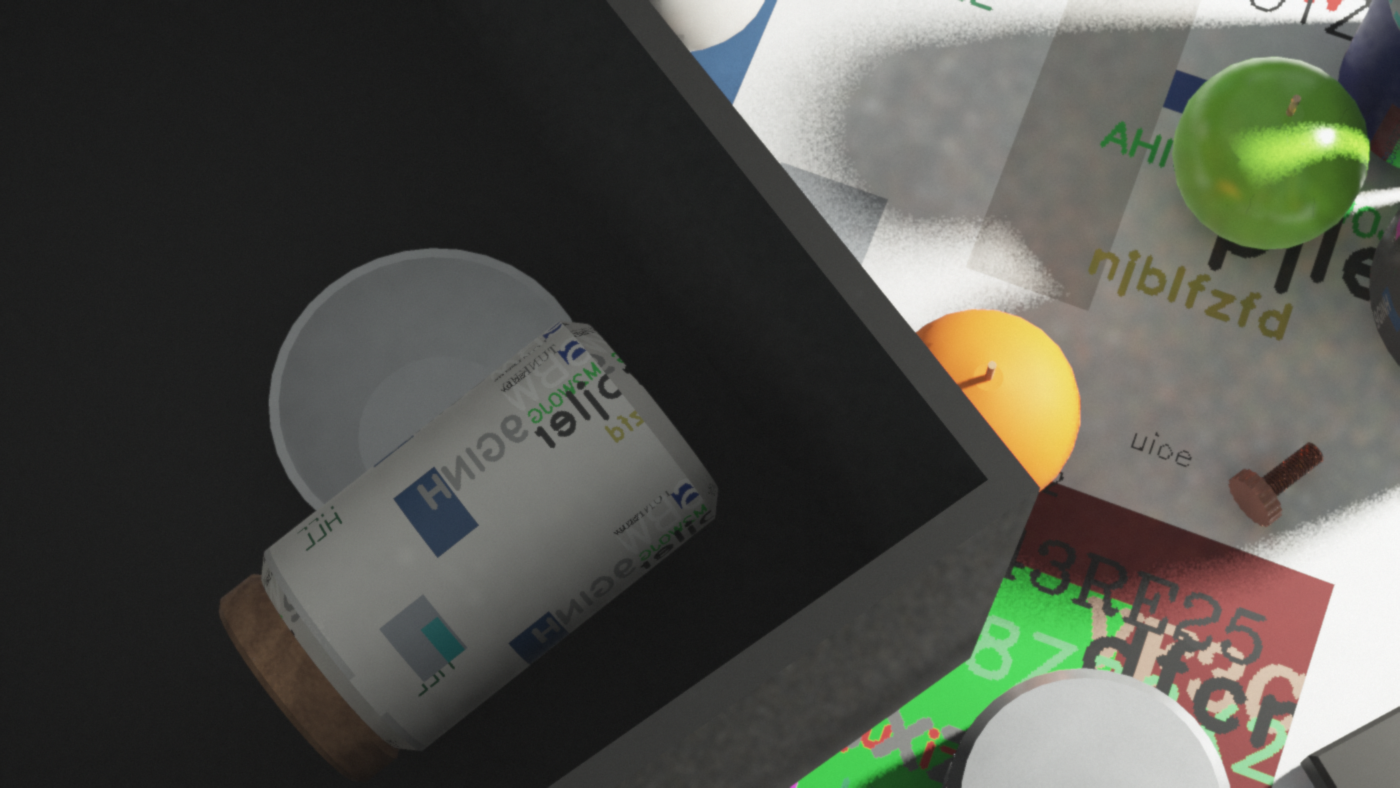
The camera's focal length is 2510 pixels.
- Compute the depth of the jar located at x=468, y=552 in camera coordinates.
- 27.1 inches
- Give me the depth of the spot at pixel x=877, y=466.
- 28.2 inches
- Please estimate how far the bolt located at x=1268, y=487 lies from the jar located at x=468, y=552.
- 10.4 inches
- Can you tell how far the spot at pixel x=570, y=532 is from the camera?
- 27.2 inches
